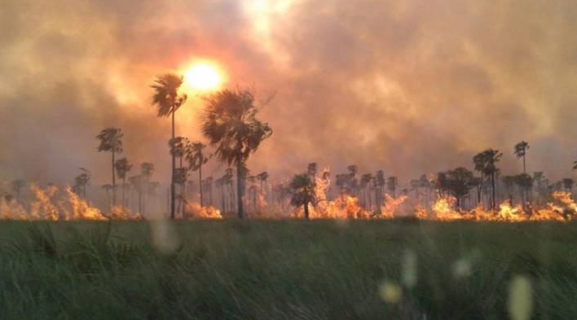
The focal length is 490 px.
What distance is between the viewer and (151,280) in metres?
5.20

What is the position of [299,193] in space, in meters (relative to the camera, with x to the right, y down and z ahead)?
(0.97, 2.92, 43.28)

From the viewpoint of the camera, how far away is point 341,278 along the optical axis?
4645 mm

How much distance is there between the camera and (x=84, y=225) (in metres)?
14.3

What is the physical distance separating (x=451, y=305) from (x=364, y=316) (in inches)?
41.6

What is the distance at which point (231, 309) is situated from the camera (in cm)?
441

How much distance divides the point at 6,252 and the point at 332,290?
5.46 metres

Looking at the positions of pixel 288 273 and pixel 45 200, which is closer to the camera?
pixel 288 273

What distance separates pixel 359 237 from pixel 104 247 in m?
4.84

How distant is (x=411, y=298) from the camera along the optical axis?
13.4 ft

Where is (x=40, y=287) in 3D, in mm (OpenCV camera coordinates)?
(-2690, 1378, 5391)

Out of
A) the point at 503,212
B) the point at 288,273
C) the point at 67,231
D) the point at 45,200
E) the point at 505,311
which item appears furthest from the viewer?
the point at 45,200

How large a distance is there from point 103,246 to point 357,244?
3.90 m

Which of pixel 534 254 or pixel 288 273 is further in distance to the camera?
pixel 534 254

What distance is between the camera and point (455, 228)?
11.8 meters

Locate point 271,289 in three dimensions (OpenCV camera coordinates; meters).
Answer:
(-0.16, 1.25, 4.77)

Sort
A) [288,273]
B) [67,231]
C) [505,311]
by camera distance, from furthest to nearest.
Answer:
[67,231] > [288,273] > [505,311]

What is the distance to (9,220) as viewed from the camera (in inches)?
915

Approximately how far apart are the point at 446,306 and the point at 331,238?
5.65 metres

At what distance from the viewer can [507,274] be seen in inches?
210

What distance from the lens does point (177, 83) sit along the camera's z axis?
44596 mm

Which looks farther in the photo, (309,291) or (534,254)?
(534,254)

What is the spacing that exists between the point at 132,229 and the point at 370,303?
10766 mm
